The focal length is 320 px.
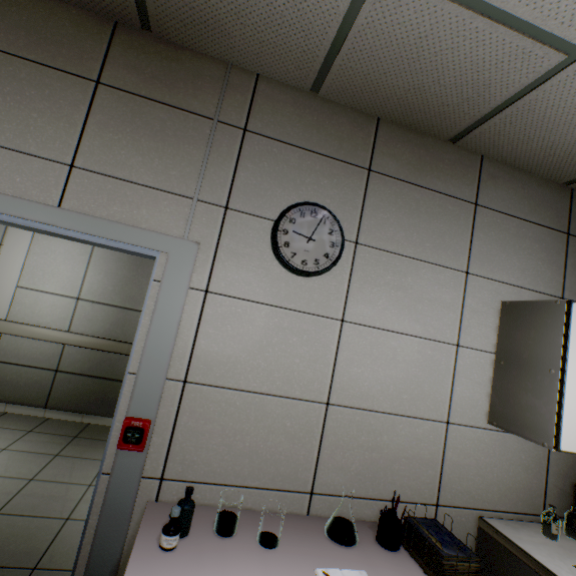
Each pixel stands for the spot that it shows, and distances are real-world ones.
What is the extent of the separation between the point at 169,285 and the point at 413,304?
4.84 ft

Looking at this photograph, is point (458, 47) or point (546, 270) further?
point (546, 270)

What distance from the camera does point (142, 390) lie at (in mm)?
1632

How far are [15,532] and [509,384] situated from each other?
3.54 metres

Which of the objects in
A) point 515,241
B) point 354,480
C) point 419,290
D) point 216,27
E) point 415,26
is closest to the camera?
point 415,26

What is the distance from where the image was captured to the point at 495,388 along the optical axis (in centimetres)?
211

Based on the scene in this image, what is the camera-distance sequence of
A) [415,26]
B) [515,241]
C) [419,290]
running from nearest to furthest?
[415,26], [419,290], [515,241]

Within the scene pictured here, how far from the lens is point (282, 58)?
5.76 feet

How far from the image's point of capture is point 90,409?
14.4ft

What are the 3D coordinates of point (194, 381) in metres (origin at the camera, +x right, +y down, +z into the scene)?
(-0.50, 0.49, 1.71)

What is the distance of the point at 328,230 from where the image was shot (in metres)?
1.89

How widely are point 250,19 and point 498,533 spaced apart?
3092 millimetres

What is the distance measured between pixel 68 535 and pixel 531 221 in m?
4.10

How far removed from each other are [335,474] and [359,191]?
66.4 inches

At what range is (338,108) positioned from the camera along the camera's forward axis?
2.01 metres

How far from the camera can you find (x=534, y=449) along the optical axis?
2210 millimetres

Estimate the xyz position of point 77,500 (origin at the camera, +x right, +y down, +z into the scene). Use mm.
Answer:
(-1832, 1840, 2800)

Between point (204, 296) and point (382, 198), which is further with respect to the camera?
point (382, 198)

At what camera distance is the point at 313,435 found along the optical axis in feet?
6.08

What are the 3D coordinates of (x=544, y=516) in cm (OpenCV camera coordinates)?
(169, 150, 220)

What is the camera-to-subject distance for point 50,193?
160 centimetres

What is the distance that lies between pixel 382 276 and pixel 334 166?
0.75m

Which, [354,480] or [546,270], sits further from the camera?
[546,270]
